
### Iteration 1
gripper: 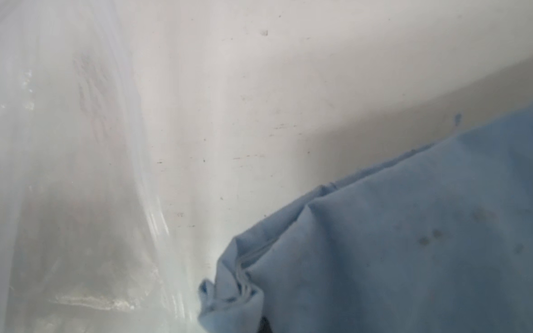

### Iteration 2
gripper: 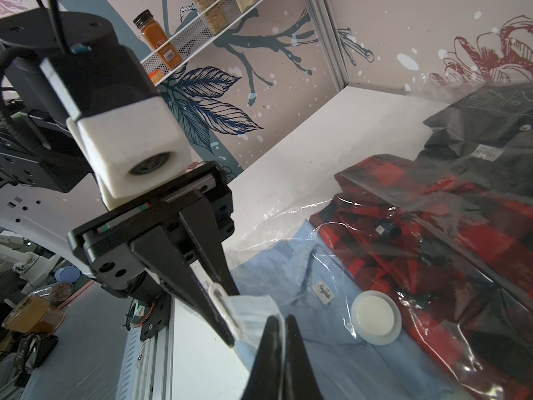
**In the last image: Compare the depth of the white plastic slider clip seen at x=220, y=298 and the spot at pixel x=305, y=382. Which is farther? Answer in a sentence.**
Measured from the camera, the farther of the white plastic slider clip seen at x=220, y=298 and the spot at pixel x=305, y=382 is the white plastic slider clip seen at x=220, y=298.

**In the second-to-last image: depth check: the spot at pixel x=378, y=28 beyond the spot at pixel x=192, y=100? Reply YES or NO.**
NO.

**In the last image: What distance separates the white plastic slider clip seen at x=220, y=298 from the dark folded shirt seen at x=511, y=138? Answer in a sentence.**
The white plastic slider clip seen at x=220, y=298 and the dark folded shirt seen at x=511, y=138 are 423 mm apart.

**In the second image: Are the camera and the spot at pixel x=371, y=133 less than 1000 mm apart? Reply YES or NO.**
YES.

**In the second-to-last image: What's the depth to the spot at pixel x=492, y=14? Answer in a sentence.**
From where the picture was taken, the spot at pixel x=492, y=14 is about 140 mm away.

